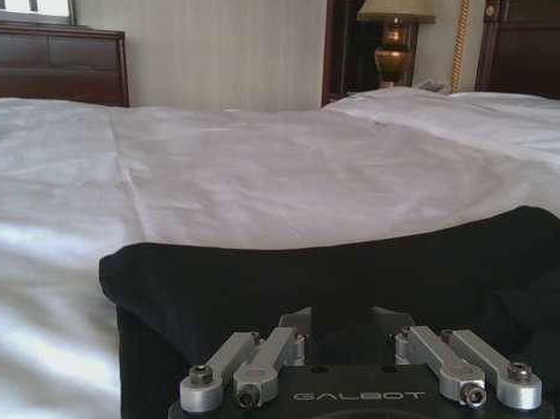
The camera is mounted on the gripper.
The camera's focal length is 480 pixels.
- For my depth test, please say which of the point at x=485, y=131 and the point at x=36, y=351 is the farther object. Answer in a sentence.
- It's the point at x=485, y=131.
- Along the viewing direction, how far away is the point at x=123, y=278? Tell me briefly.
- About 365mm from the camera.
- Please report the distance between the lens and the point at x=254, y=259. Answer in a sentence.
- The camera is 429mm from the point at x=254, y=259.
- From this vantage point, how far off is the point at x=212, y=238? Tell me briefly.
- 528mm, roughly.
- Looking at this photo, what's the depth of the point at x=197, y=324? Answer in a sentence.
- The camera is 303mm from the point at x=197, y=324.
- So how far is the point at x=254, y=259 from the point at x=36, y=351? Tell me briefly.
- Around 180mm.
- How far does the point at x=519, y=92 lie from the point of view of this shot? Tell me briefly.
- Roughly 2124mm from the viewpoint.
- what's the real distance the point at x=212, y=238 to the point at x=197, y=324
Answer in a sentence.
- They're about 230mm apart.
